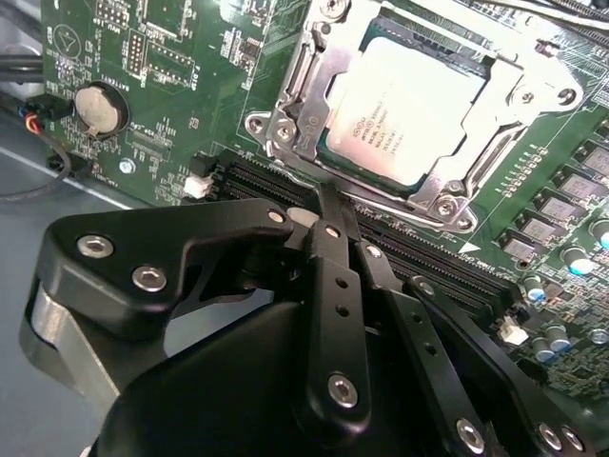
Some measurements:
Prompt: Can you tell how far the cpu near (404,114) is from the camera, in meters?
Response: It's about 0.132m away.

Prompt: Who is nearer to the camera, point (549,257) or point (434,320)?
Response: Point (434,320) sits closer.

Prompt: What is the distance between the camera and the green board near (172,57), in meters?
Response: Somewhere near 0.148m.

Prompt: I need to know which is nearer the camera, point (114,303) or point (529,214).
Response: It looks like point (114,303) is nearer.

Prompt: How far is the cpu near (404,114) away from point (306,174), in meters?
Response: My estimate is 0.048m.

